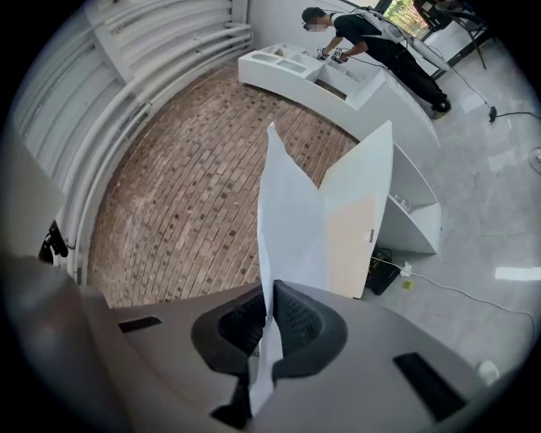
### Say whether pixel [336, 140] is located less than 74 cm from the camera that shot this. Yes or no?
No.

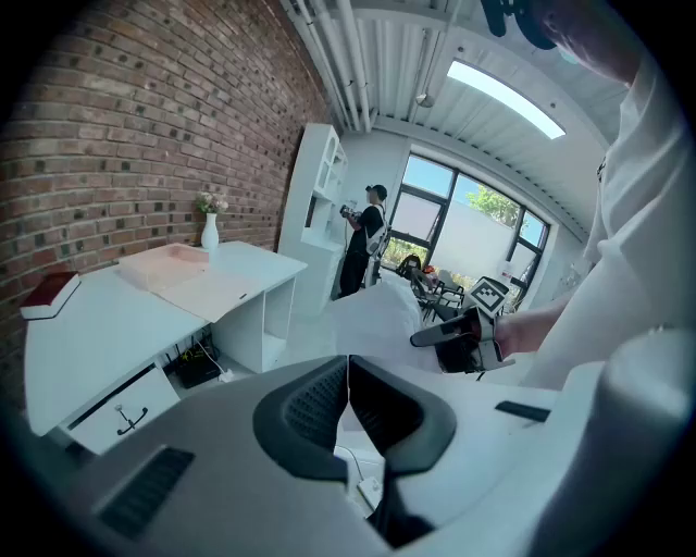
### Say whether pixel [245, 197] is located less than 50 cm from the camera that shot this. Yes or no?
No.

